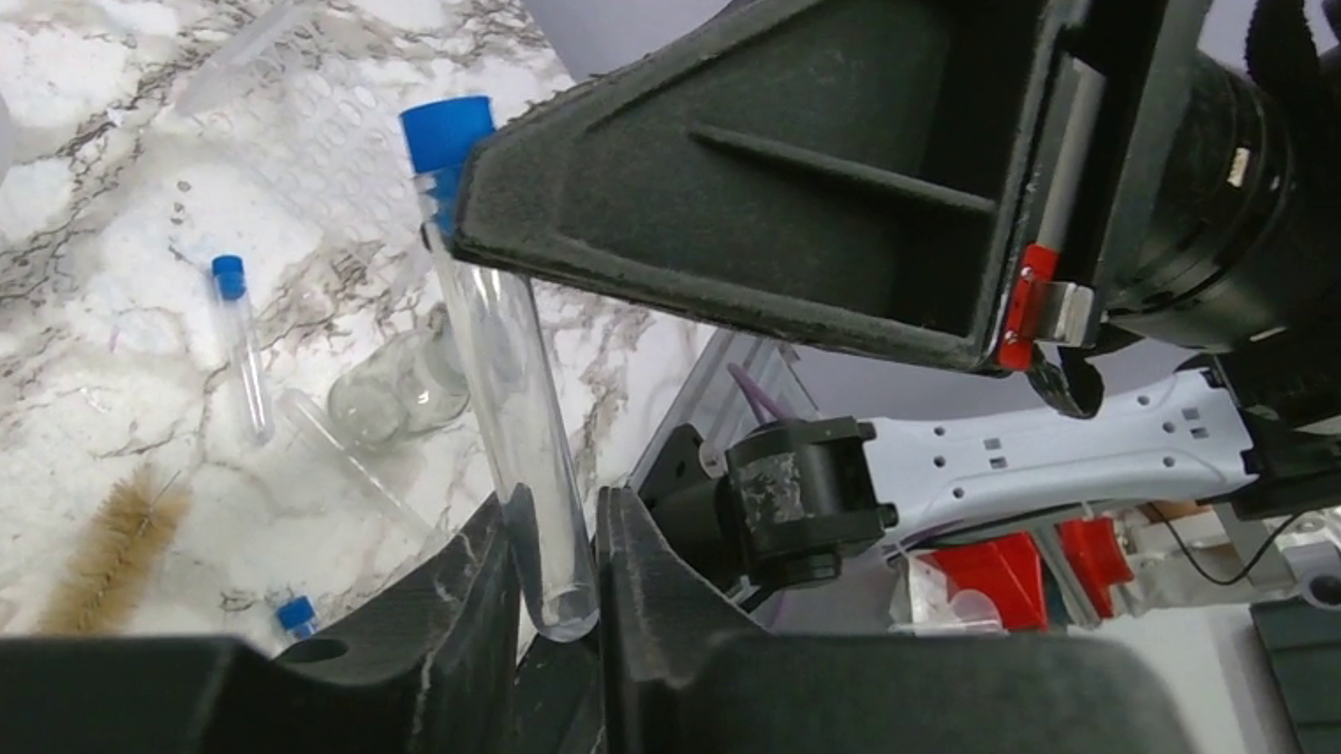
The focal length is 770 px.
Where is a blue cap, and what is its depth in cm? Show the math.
Location: (448, 125)
Opposite edges: (408, 143), (492, 122)
Size in the image = √((492 − 408)² + (143 − 122)²) = 87 px
Physical size ≈ 1.2 cm
Distance = focal length × physical size ÷ size in the image = 770 × 1.2 ÷ 87 = 10.6 cm
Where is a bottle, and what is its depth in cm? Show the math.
Location: (400, 395)
Opposite edges: (377, 349), (435, 429)
Size in the image = √((435 − 377)² + (429 − 349)²) = 99 px
Physical size ≈ 4.4 cm
Distance = focal length × physical size ÷ size in the image = 770 × 4.4 ÷ 99 = 34.2 cm
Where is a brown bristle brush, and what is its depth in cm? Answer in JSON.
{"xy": [136, 522], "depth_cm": 27.7}
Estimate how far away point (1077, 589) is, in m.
1.231
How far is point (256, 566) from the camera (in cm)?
30.5
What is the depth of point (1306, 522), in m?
0.621
